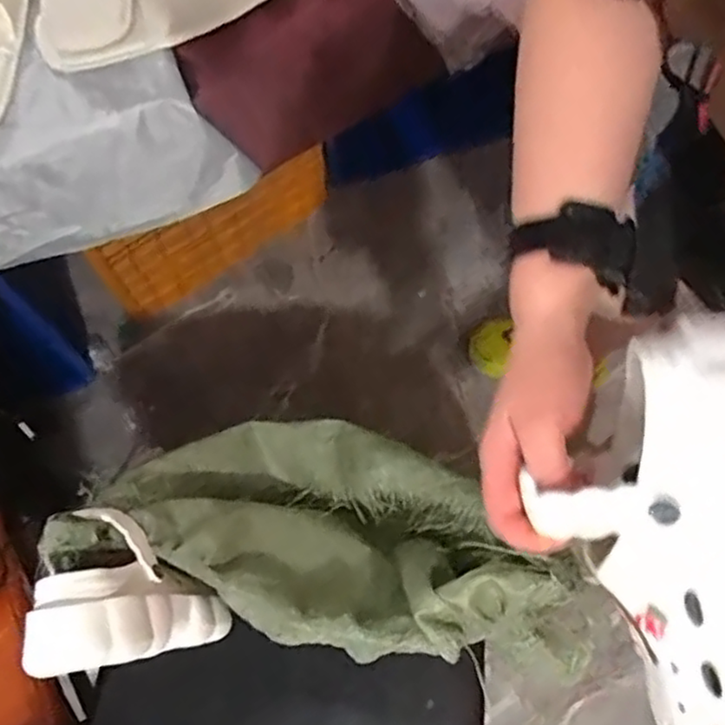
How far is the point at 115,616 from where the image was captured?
537 mm

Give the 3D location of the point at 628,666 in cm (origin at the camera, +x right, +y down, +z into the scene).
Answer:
(48.9, 55.8, 120.6)

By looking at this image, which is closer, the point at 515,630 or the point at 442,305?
the point at 515,630

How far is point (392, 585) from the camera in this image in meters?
0.704

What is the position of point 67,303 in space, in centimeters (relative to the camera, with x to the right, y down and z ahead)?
(-62.8, -12.2, 150.5)

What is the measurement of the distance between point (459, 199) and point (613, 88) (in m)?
1.164

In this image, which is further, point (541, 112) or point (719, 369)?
point (541, 112)

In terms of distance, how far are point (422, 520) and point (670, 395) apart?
405mm

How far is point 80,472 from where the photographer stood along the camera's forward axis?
144.8 cm

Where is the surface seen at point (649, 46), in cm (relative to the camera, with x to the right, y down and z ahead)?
(16.7, -18.1, 41.9)

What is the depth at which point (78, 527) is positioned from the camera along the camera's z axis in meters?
0.569

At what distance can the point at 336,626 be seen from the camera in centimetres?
61.4

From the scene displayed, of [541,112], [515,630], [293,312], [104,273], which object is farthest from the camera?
[293,312]

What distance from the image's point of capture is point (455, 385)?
1.447 metres

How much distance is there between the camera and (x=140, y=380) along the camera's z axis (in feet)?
4.615

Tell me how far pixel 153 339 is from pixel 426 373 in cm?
59.8

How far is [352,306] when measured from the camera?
58.79 inches

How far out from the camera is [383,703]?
79.4cm

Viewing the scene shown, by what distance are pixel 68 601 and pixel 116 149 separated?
49.1 cm

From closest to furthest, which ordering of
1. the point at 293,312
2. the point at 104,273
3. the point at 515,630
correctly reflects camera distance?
the point at 515,630
the point at 104,273
the point at 293,312

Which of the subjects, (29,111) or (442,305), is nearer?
(29,111)

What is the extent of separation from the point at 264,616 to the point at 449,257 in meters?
1.061

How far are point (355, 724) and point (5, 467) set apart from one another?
0.946m
